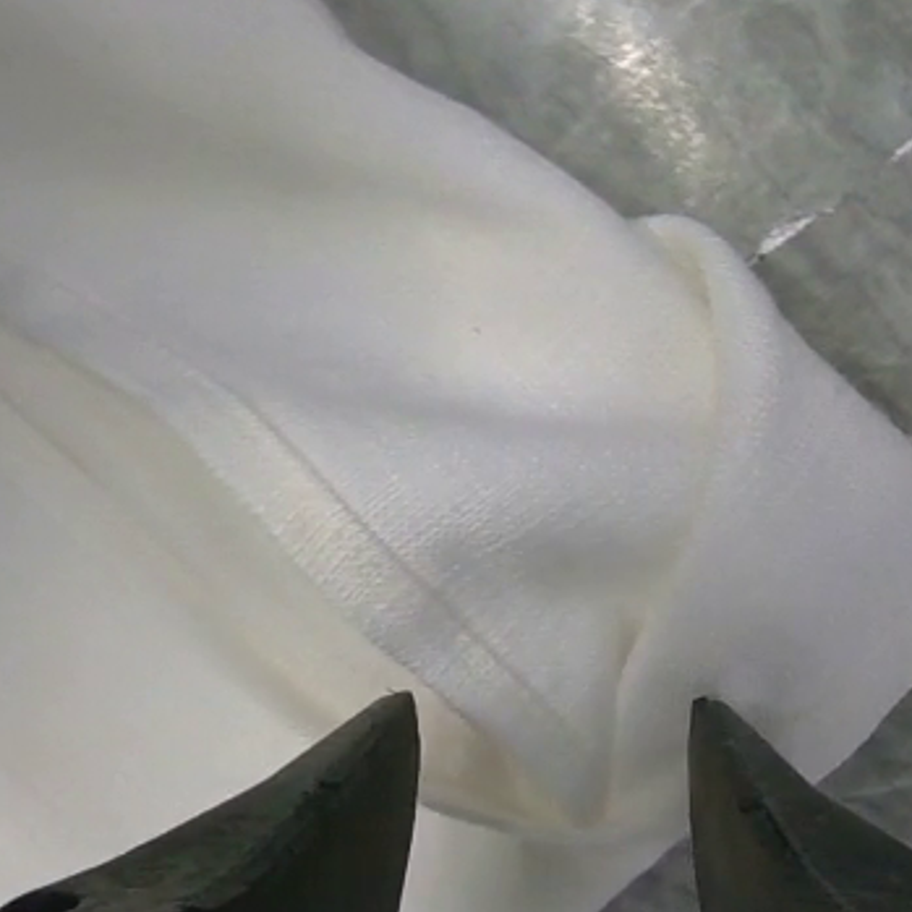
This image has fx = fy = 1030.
The distance between the lens and the cloth at (202,395) is 16 centimetres.
With respect to the gripper tips, the lateral displacement of the cloth at (202,395) is 5 centimetres to the left.
